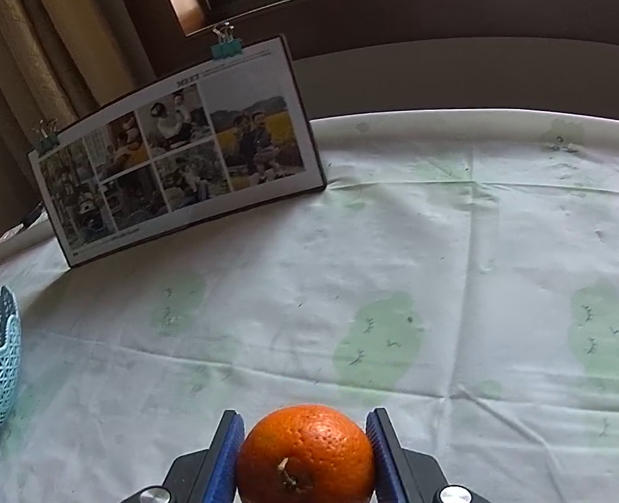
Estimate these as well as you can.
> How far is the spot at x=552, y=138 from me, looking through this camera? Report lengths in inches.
I'd estimate 12.4 inches.
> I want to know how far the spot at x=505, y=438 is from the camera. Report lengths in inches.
I'd estimate 5.6 inches.
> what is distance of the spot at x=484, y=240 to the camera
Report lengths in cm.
About 24.3 centimeters.
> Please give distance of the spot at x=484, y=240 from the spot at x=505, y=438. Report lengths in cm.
About 13.5 centimeters apart.
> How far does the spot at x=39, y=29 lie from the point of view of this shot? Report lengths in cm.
It's 59.9 centimeters away.
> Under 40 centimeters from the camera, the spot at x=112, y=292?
Yes
